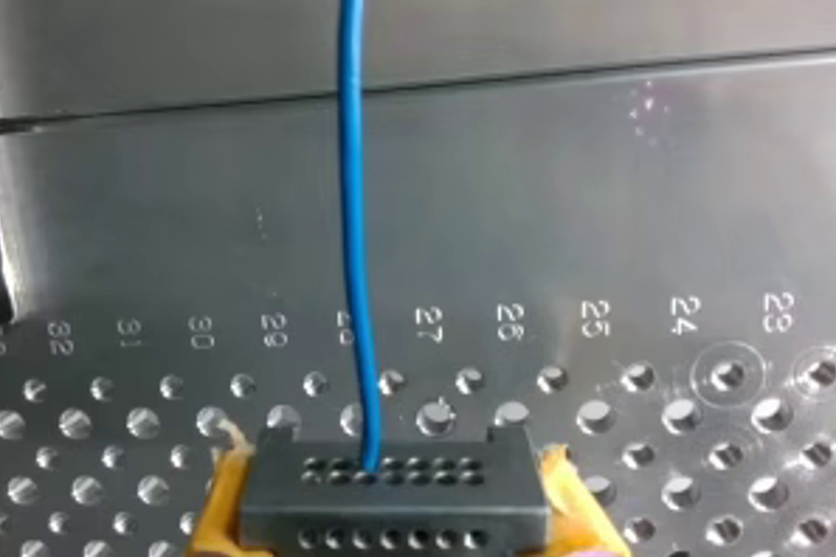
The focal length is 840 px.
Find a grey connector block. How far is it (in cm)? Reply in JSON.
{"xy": [398, 488], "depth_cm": 11.2}
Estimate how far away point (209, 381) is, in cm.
22.5
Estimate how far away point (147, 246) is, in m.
0.217
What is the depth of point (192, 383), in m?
0.226
